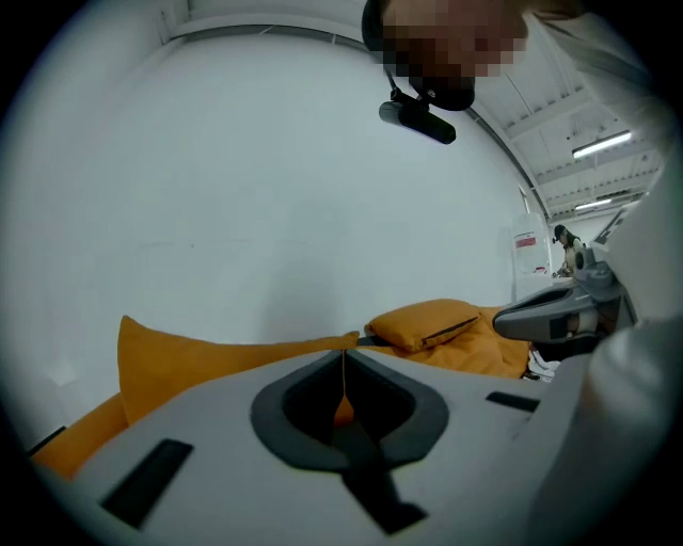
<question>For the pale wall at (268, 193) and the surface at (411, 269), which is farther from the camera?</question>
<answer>the surface at (411, 269)</answer>
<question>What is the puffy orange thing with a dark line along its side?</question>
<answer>It looks like an orange cushion or pillow with a dark zip or seam.</answer>
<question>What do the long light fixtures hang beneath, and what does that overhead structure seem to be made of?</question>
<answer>A ceiling, seemingly corrugated metal</answer>
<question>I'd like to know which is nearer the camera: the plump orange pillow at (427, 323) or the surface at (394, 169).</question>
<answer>the plump orange pillow at (427, 323)</answer>
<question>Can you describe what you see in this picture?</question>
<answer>A fisheye view shows a grey and black gripper in front of orange cushions and a plain white wall, with a person wearing head-mounted gear leaning in from above and another gripper at the right.</answer>
